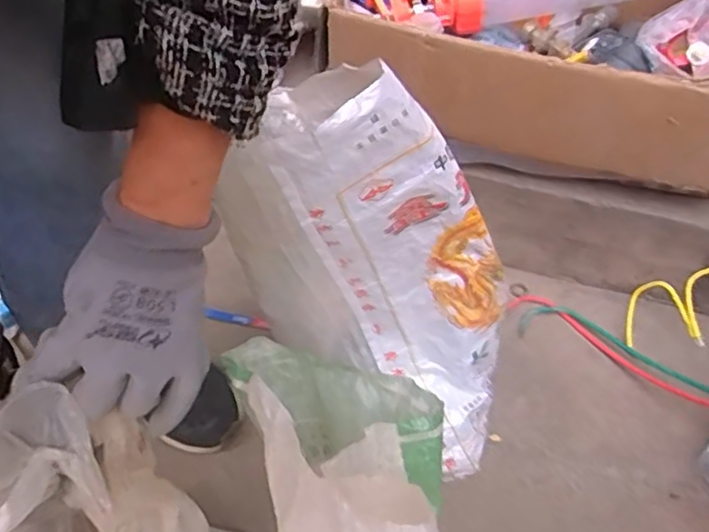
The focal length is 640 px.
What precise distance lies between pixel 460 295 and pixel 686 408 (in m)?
0.316

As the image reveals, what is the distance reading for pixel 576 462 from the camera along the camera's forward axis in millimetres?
693

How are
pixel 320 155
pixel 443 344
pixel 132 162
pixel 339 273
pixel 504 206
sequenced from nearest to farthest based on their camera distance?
pixel 132 162
pixel 320 155
pixel 339 273
pixel 443 344
pixel 504 206

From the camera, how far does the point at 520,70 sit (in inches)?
23.82

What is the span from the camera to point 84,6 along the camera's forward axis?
0.312 m

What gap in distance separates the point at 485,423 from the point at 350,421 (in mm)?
306

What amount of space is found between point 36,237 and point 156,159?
0.500 ft

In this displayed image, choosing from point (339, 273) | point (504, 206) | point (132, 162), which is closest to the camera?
point (132, 162)

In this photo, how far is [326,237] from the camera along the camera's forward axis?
0.525 m

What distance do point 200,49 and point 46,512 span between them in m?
0.312

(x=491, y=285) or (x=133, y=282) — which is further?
(x=491, y=285)

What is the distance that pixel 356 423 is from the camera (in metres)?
0.442

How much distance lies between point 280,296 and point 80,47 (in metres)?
0.286

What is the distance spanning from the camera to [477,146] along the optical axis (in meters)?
0.703

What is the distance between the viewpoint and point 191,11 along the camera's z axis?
1.037 feet

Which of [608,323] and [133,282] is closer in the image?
[133,282]

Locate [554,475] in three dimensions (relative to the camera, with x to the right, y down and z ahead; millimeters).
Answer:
(219, 230, 692)

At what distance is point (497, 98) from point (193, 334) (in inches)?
15.76

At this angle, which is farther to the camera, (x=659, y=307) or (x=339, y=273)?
(x=659, y=307)

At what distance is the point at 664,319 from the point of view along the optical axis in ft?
2.544

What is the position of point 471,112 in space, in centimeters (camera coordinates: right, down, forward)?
(12.4, -16.3, 67.0)

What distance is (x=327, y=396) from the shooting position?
0.456 metres

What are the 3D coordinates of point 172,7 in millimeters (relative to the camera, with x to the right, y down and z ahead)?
(-88, -126, 315)
